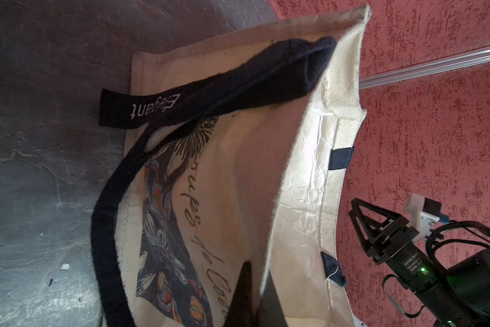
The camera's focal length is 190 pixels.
how far is the bag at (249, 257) away from the gripper tips
about 0.4 inches

